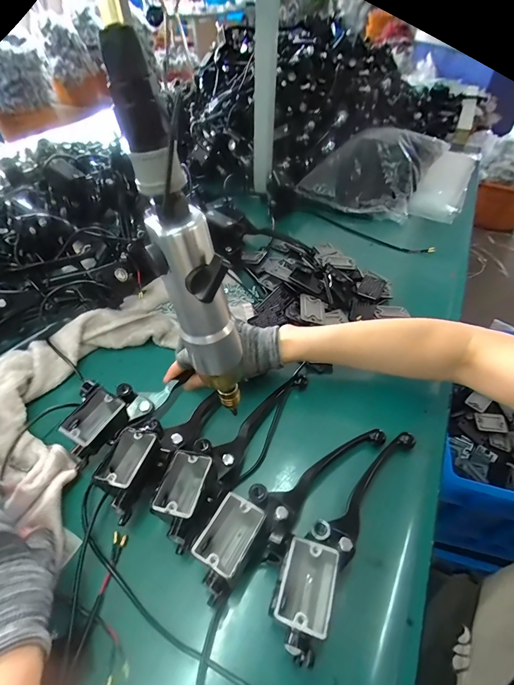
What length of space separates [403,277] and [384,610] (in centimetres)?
58.6

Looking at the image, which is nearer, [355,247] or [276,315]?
[276,315]

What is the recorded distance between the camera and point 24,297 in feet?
1.560

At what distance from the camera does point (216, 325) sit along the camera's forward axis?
0.243 m

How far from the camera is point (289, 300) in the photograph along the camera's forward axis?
0.483m

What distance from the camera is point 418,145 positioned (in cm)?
78.9

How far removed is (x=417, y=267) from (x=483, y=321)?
1.895m

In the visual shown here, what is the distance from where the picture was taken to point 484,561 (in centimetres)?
70.8

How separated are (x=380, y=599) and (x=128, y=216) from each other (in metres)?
0.635

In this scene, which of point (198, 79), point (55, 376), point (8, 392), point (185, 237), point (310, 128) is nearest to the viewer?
point (185, 237)

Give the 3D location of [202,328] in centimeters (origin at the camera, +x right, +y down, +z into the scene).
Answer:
(-3.8, -1.0, 23.8)

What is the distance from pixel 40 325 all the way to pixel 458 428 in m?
0.730

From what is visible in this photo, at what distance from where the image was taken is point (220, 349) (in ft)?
0.839

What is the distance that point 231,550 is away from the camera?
0.272 m

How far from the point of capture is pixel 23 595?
221 millimetres

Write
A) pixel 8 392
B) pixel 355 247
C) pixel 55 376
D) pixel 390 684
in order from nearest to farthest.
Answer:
1. pixel 390 684
2. pixel 8 392
3. pixel 55 376
4. pixel 355 247

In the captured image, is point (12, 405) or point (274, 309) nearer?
point (12, 405)

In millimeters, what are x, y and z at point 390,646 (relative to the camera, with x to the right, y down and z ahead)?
(102, 232, 262)

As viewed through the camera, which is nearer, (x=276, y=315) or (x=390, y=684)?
(x=390, y=684)

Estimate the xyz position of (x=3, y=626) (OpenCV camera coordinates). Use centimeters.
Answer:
(-15.1, 16.9, 20.5)

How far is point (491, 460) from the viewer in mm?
612

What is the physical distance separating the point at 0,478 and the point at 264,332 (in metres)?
0.292

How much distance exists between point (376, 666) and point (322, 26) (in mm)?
1567
